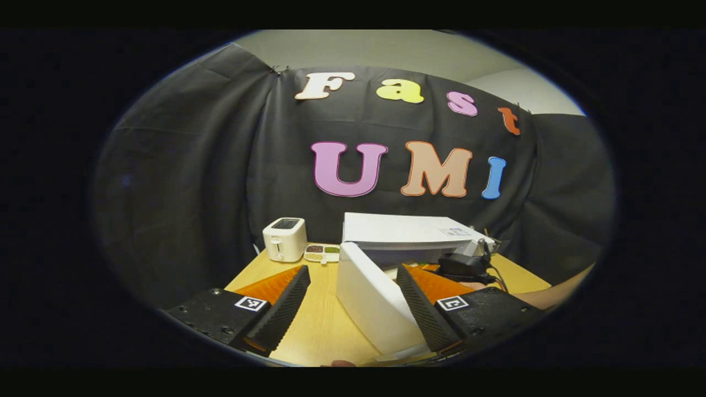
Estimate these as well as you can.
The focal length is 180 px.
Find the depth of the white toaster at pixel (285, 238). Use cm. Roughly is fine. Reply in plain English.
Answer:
Somewhere near 54 centimetres.
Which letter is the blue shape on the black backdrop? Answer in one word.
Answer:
I
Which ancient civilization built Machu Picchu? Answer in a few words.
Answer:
The Inca civilization
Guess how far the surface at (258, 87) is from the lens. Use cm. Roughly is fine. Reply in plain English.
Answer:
Looks like 55 centimetres.
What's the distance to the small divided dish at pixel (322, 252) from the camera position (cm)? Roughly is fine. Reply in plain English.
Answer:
It's roughly 68 centimetres from the lens.
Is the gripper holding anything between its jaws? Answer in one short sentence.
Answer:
No, its jaws are wide open and not gripping anything.
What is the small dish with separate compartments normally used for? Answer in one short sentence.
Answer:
It is used to keep small portions of food or sauces apart.
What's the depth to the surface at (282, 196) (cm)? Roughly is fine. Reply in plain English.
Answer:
Somewhere near 71 centimetres.
